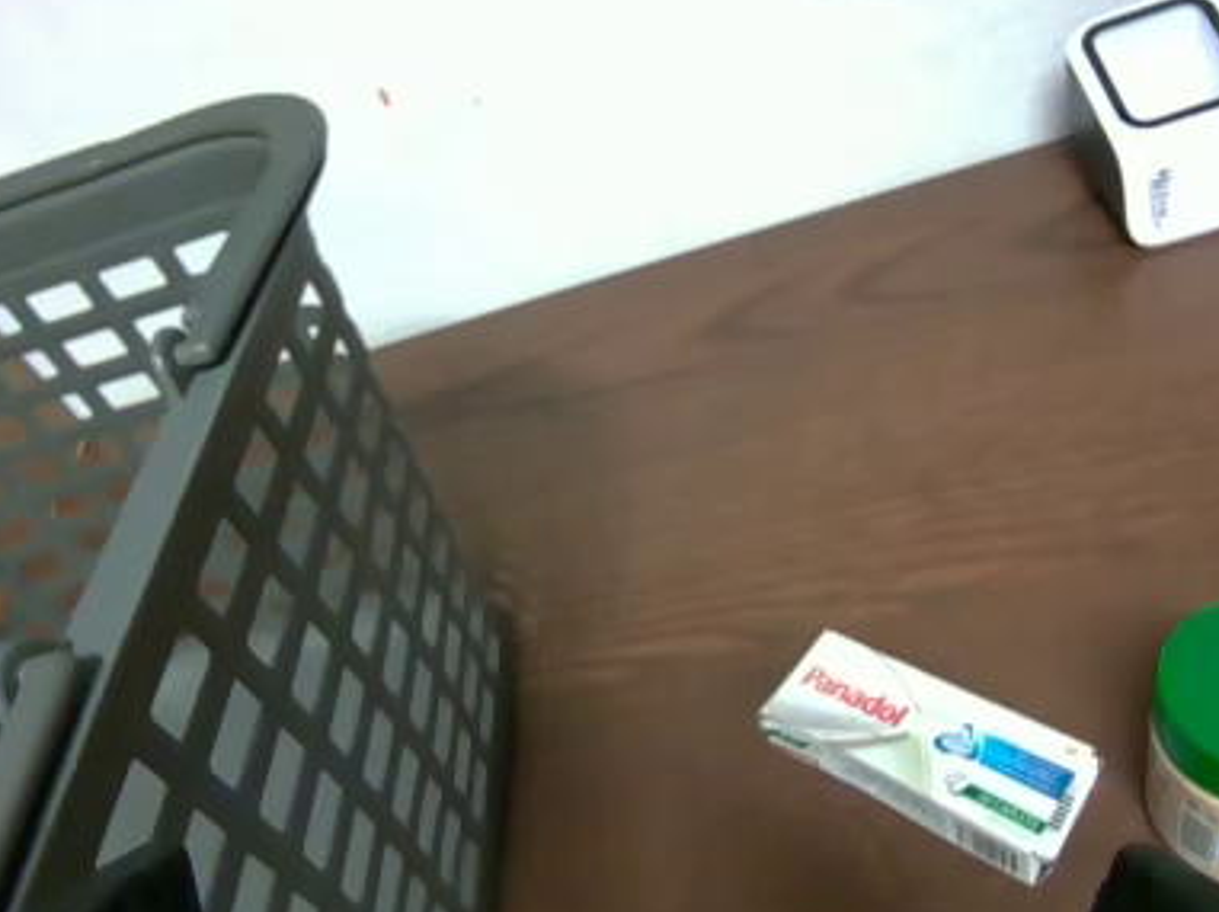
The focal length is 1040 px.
[request] On which side should I place a label so it sits over the white Panadol box at (942, 753), left or right?
[reply] Right.
[request] If the gripper is at the image centre, which way, right or left, must it move in the image to get away from the white Panadol box at (942, 753)?
[reply] Left.
[request] If x were measured rightward from the left edge, which of the white barcode scanner and the image centre would have the higher x, the object or the centre?
[reply] The object.
